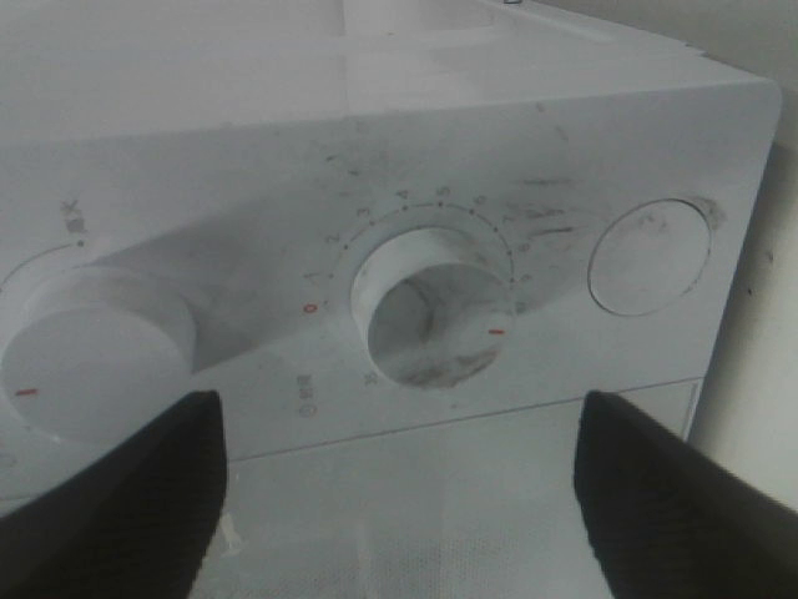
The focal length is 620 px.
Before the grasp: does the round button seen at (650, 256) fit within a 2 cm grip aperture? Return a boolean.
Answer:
false
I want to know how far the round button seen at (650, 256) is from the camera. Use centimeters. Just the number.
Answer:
16.8
